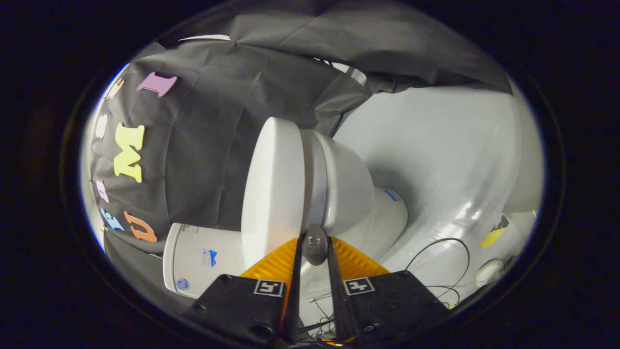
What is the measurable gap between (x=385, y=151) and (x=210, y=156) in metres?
0.96

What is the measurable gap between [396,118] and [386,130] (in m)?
0.08

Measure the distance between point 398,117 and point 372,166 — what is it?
29.1 centimetres

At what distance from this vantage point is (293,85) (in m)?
0.76

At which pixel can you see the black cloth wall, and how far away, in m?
(208, 135), 0.741 m

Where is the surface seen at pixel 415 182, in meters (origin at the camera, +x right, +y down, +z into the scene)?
(0.343, 0.020, 0.447)

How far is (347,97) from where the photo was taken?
2.687 feet

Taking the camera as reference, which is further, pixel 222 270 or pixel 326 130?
pixel 326 130

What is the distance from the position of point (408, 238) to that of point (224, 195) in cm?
107.9

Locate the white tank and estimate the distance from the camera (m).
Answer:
[203, 257], 0.345 m

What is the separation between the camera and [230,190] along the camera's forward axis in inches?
37.62

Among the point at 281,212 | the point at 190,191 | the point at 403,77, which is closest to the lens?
the point at 281,212

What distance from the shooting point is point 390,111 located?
2.022 ft

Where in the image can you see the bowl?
(346,189)

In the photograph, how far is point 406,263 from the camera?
36.5 cm

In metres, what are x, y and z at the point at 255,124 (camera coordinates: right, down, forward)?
(-0.365, -0.369, 0.860)

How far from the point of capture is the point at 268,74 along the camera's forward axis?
26.47 inches

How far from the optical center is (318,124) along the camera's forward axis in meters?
0.98

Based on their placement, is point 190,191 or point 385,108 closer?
point 385,108

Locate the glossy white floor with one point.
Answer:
[450, 155]

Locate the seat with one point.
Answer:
[315, 169]

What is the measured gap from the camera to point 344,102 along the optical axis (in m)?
0.84
